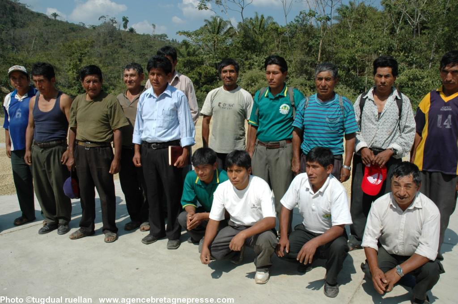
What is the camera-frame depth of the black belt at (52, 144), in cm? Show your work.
Edges: (35, 145), (66, 142)
Real size parallel to the image plane ≈ 33.5 cm
Apparent size = √((66 − 35)² + (145 − 142)²) = 31 px
Focal length ≈ 360 px
Depth = focal length × real size / apparent size = 360 × 33.5 / 31 = 389.0 cm
